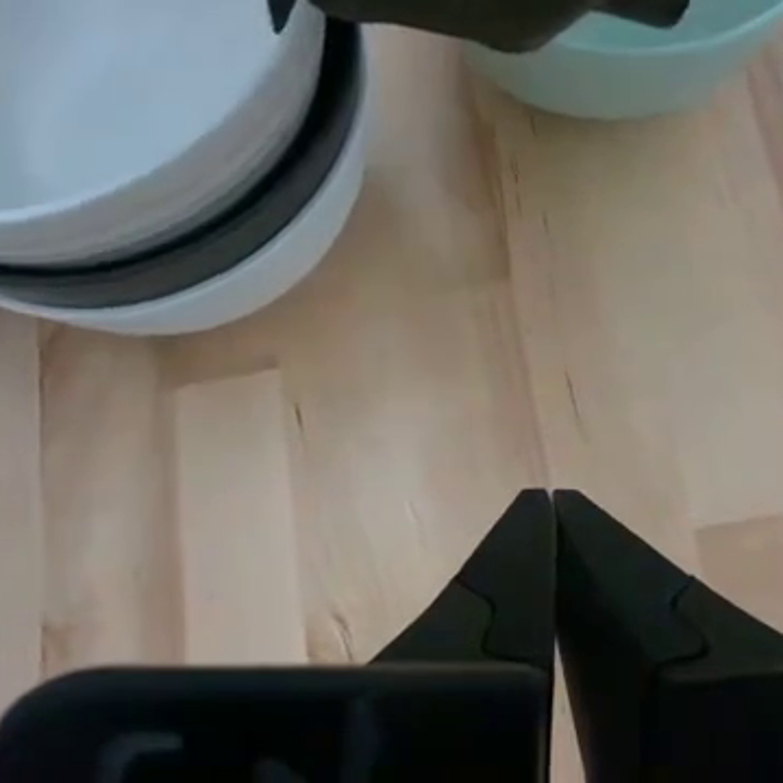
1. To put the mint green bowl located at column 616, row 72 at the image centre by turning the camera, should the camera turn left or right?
right
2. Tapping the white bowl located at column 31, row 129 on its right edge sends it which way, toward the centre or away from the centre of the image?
away from the centre
